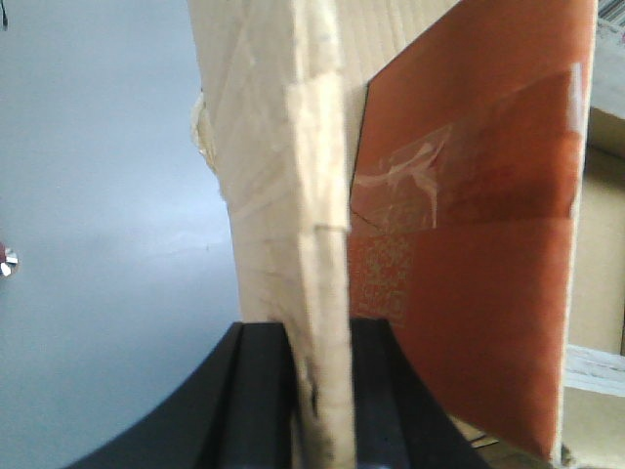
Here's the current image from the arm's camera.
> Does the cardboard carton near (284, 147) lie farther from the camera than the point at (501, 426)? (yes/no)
No
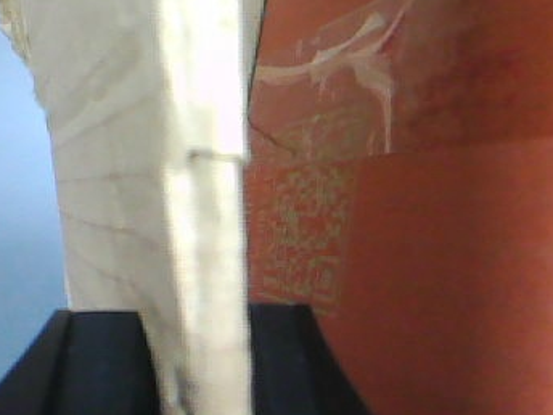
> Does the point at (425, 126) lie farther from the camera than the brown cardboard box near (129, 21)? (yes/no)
Yes
